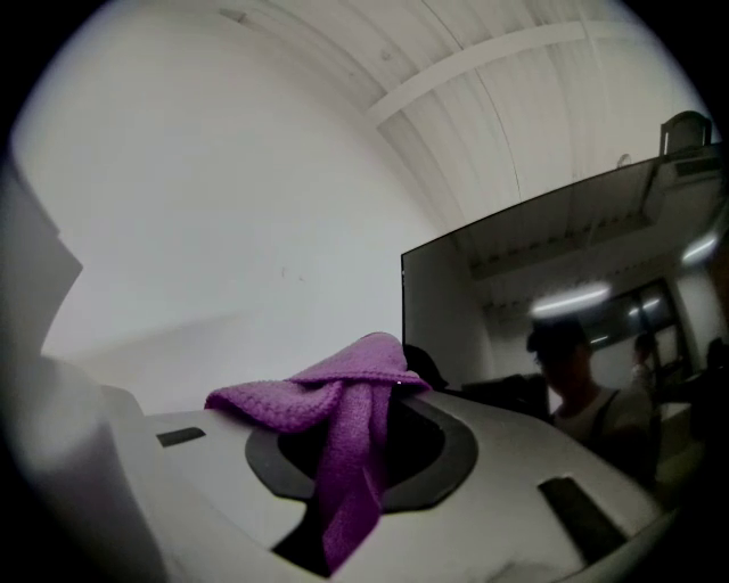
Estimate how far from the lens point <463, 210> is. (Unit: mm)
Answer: 1307
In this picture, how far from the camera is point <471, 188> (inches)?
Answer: 44.4
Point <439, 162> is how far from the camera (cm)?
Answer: 101.2
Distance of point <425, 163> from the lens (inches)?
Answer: 40.8
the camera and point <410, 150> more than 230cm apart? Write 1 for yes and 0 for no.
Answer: 0
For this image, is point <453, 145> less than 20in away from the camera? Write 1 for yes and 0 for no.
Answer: 0
